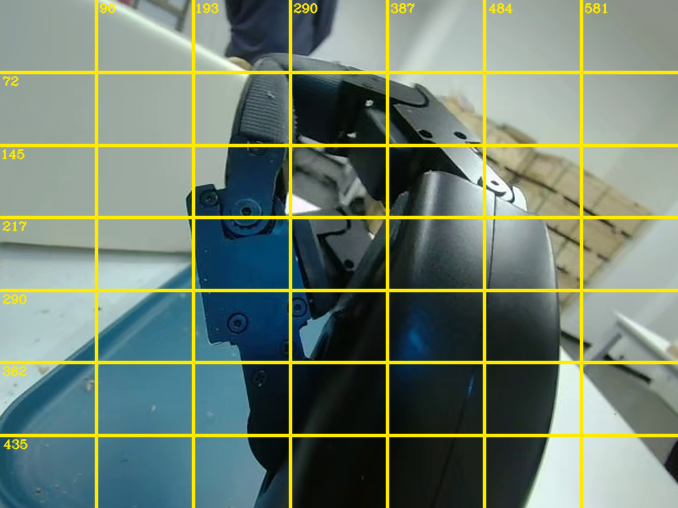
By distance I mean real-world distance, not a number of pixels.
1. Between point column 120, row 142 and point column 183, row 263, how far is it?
Roughly 116 mm.
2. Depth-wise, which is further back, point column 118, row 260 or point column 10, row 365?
Point column 118, row 260.
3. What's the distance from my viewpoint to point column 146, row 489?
Roughly 145 mm.
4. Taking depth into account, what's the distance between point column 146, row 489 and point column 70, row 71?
Roughly 223 mm.
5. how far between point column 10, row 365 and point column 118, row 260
Roughly 112 mm.
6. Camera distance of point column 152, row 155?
Roughly 232 mm.
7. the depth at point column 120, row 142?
Roughly 214 mm.
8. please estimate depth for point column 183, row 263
Roughly 294 mm.
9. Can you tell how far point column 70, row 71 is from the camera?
Roughly 176 mm.
